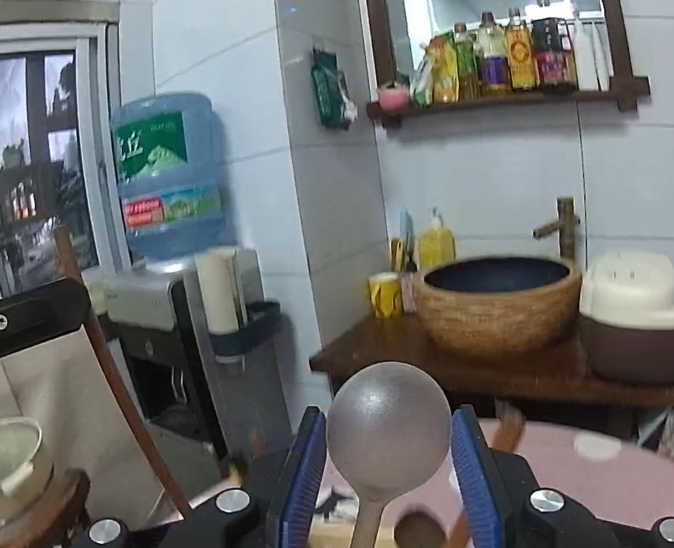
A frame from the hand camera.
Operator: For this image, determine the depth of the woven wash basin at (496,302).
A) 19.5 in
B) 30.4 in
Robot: B)
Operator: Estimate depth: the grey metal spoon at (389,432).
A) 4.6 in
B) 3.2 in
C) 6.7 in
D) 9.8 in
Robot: A)
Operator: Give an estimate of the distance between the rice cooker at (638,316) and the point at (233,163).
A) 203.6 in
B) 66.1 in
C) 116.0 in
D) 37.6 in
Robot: D)
